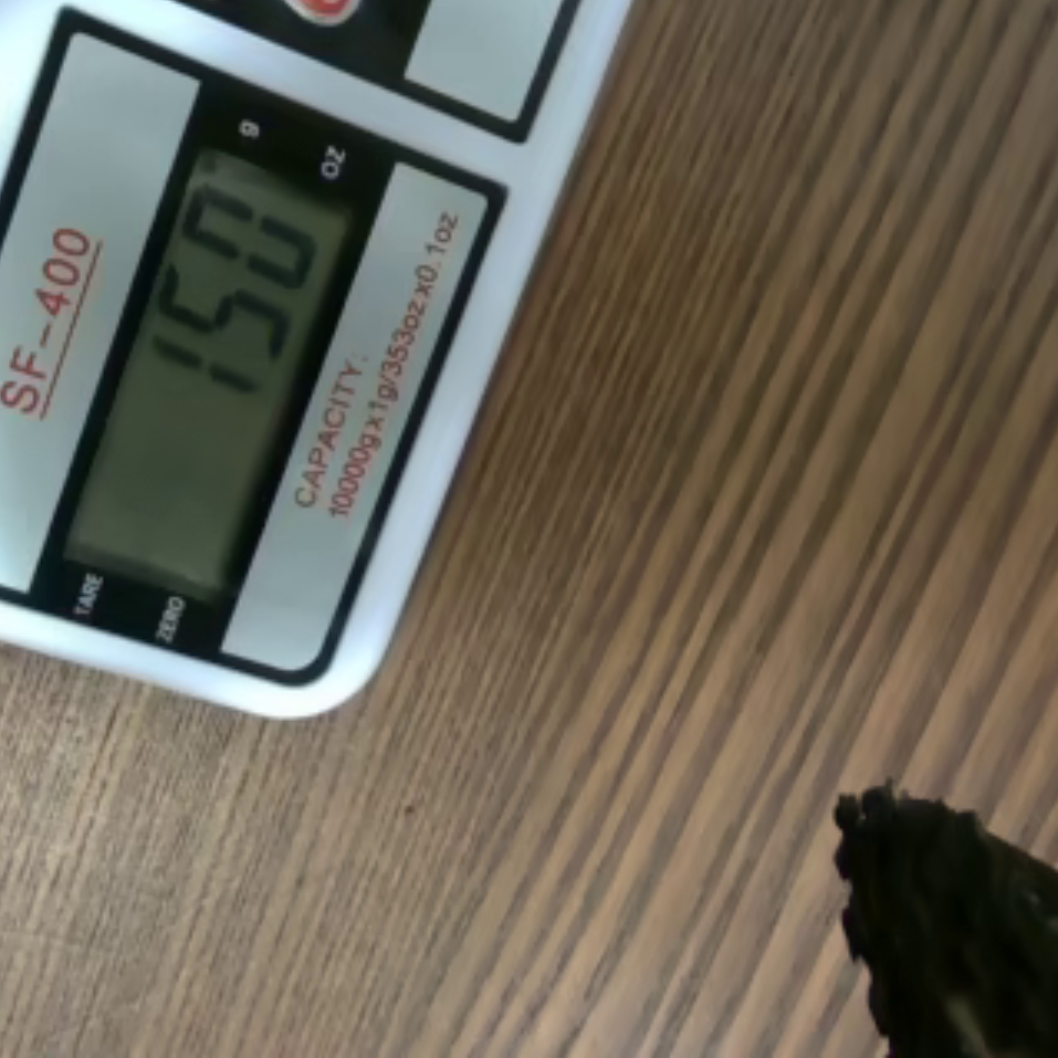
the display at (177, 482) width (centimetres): 2.0
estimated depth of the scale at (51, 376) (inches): 5.0
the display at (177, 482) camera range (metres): 0.131
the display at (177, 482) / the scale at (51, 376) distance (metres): 0.019
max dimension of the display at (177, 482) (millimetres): 51
